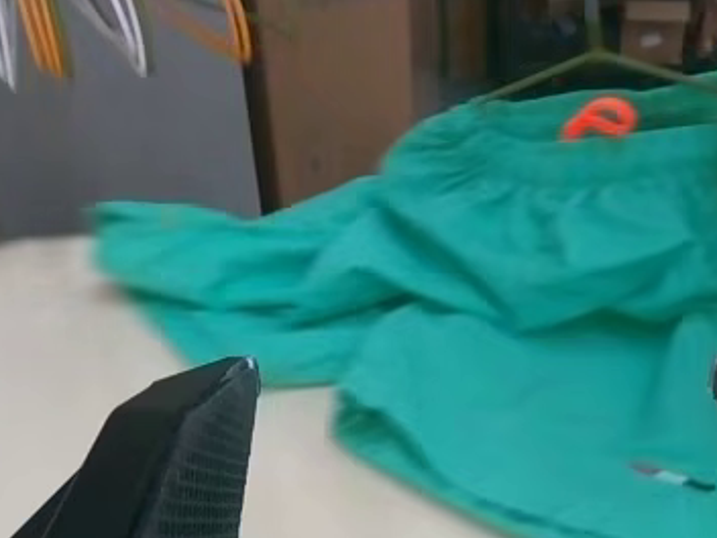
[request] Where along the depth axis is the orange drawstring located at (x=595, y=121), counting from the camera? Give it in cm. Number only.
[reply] 44.8
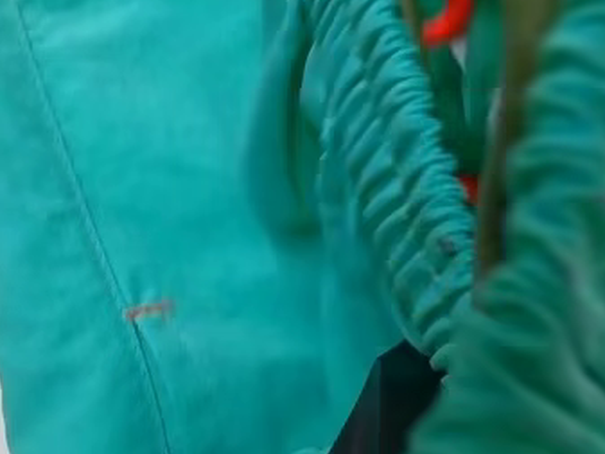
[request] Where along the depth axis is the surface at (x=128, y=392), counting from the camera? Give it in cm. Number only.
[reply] 14.2
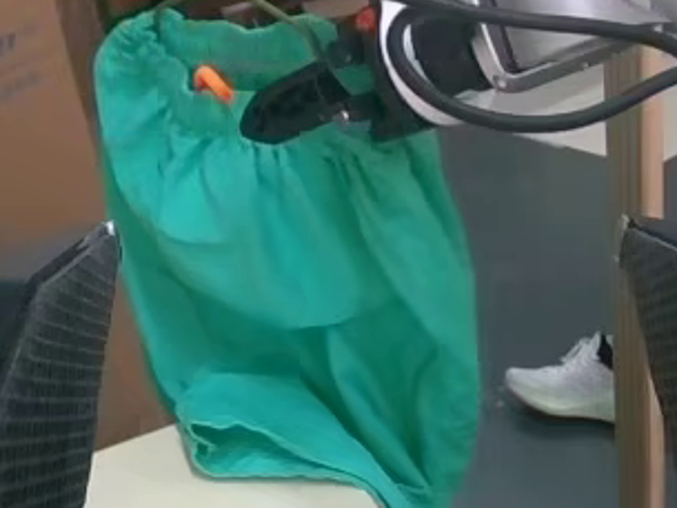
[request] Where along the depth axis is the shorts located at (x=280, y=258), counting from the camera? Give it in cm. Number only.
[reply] 48.2
